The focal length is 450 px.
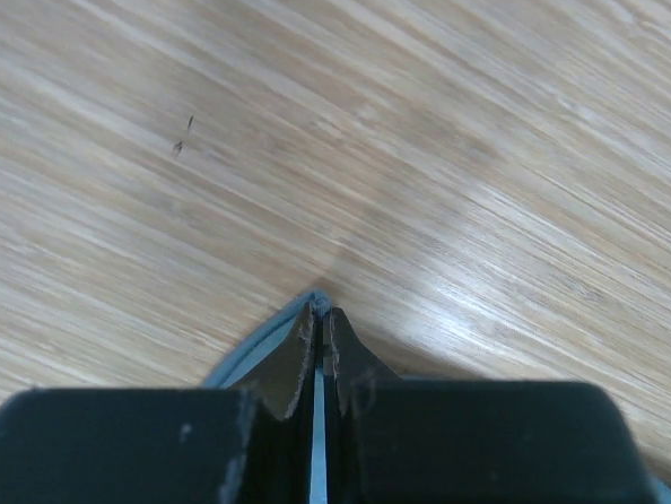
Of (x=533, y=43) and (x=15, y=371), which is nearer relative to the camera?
(x=533, y=43)

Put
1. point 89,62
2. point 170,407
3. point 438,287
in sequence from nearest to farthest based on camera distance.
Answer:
point 170,407 → point 89,62 → point 438,287

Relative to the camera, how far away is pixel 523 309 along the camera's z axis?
158 millimetres

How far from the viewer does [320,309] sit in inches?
6.01

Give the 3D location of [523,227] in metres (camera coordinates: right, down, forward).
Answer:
(0.063, -0.008, 0.147)

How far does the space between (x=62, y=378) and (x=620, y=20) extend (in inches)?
8.65

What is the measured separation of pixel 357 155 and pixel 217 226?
2.01 inches

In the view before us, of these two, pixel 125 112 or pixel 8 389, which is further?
pixel 8 389

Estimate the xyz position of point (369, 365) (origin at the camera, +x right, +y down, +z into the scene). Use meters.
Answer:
(0.007, 0.024, 0.092)

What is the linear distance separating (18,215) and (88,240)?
0.91 inches

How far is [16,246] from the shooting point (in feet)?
0.48

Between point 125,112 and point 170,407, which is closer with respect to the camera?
point 170,407

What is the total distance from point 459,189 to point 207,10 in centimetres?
9.1

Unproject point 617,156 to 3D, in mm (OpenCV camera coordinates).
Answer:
(89, -30, 140)

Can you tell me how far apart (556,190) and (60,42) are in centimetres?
15.7

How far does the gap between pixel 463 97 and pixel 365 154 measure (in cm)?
3.4

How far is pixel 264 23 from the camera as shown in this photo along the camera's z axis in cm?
12.6

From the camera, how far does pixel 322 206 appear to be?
0.472ft

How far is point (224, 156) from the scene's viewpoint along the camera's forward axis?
0.453 ft

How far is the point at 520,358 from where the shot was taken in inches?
6.48

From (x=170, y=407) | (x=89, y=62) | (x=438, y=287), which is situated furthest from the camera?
(x=438, y=287)

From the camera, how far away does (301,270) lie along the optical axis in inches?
5.95

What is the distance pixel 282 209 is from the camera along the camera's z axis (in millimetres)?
144
